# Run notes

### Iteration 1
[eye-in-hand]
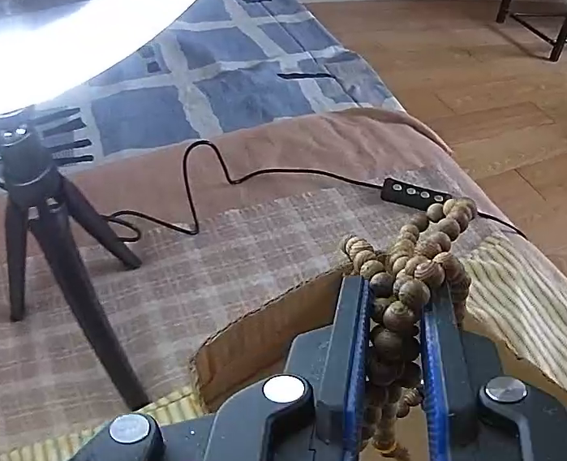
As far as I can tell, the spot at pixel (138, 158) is 493 mm from the camera.

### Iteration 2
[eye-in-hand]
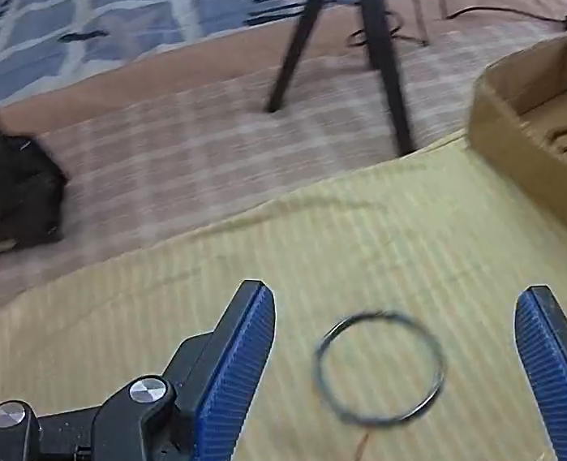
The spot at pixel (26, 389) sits 275 mm from the camera.
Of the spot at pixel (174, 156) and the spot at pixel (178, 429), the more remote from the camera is the spot at pixel (174, 156).
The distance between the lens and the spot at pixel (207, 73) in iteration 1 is 646 mm.
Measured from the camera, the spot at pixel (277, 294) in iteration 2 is 304 mm away.

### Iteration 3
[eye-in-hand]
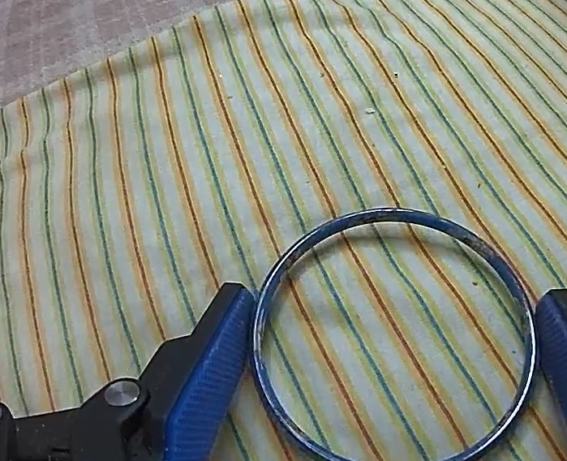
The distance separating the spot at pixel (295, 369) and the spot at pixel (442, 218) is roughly 56 mm.
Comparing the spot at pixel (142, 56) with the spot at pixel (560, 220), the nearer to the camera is the spot at pixel (560, 220).
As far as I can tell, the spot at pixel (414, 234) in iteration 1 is 133 mm from the camera.
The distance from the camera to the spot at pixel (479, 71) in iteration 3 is 159 mm.
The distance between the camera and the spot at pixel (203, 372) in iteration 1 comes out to 297 mm.
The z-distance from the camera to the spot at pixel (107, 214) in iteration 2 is 365 mm.
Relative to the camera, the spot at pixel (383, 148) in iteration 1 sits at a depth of 534 mm.
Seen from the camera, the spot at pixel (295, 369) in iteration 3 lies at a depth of 118 mm.
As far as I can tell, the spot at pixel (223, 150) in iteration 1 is 511 mm from the camera.
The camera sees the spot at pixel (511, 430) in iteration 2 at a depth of 228 mm.
